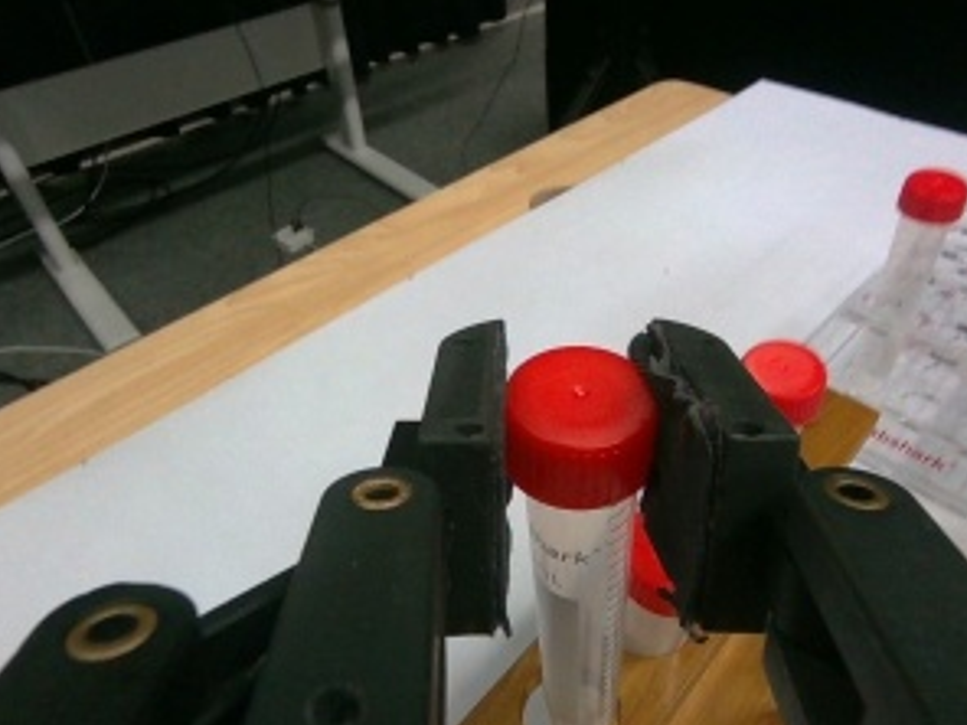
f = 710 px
How wide is the red cap seen at <579, 403> from the gripper's point of view? 0.017 m
The red cap seen at <579, 403> — depth? 0.081 m
